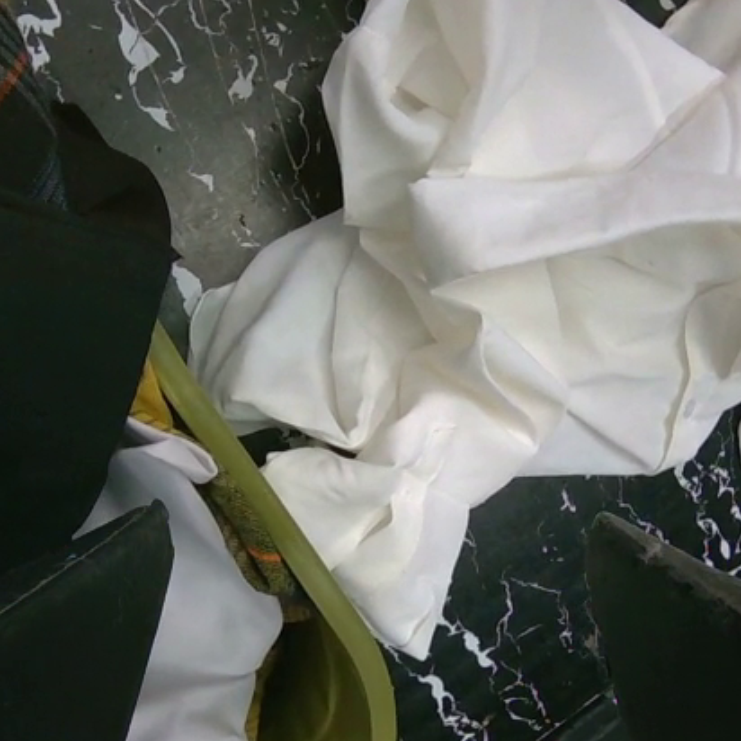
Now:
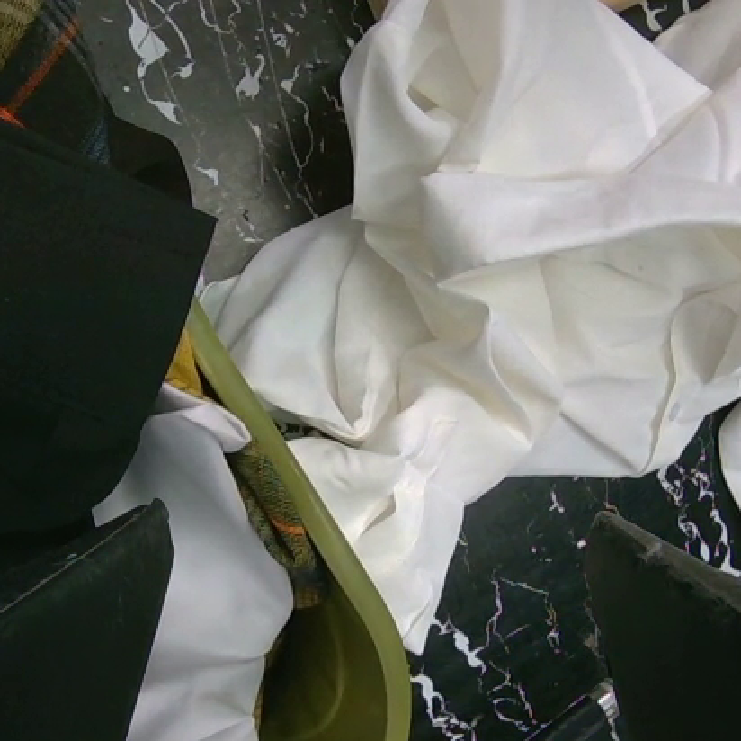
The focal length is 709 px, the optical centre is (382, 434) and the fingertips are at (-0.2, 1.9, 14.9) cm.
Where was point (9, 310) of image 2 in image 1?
out of view
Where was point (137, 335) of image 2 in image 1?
[96, 373]
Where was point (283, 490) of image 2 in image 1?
[256, 519]
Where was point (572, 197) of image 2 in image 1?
[568, 198]
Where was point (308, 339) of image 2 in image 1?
[304, 346]
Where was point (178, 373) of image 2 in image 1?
[144, 405]
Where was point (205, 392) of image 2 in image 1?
[174, 423]
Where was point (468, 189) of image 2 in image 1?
[457, 196]
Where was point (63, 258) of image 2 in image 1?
[15, 301]
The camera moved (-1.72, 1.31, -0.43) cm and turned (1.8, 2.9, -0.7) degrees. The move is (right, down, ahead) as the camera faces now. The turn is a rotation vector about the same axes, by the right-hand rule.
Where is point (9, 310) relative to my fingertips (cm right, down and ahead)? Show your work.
Match in image 1: out of view, so can't triangulate
Depth: about 15.5 cm
Right of the camera = (x - centre x) * depth / focal length = (9 - 382) * 15.5 / 709 = -8.2 cm
Down from the camera = (y - centre y) * depth / focal length = (310 - 434) * 15.5 / 709 = -2.7 cm
Offset = (right, down, depth) - fingertips = (-8.2, -2.7, 15.5) - (-0.2, 1.9, 14.9) = (-8.0, -4.6, 0.6) cm
Would the fingertips close on that exact spot? no
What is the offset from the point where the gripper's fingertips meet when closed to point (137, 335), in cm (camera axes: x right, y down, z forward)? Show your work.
Match in image 1: (96, 373)
Lens distortion: small
Corrected for the turn = (96, 373) rotated by (-1.8, -2.9, 0.7) degrees = (55, 391)
Parallax in x = 55 - 137 = -82 px
Pixels from centre = 55 - 382 = -327 px
Depth = (focal length * move right - pixels from centre * move ahead) / parallax = (709 * (-1.72) - (-327) * (-0.43)) / (-82) = (-1219.48 - 140.61) / (-82) = -1360.09 / (-82) = 16.6 cm
Right of the camera = (x - centre x) * depth / focal length = (137 - 382) * 16.6 / 709 = -5.7 cm
Down from the camera = (y - centre y) * depth / focal length = (335 - 434) * 16.6 / 709 = -2.3 cm
Offset = (right, down, depth) - fingertips = (-5.7, -2.3, 16.6) - (-0.2, 1.9, 14.9) = (-5.5, -4.2, 1.7) cm
Would the fingertips close on that exact spot? no
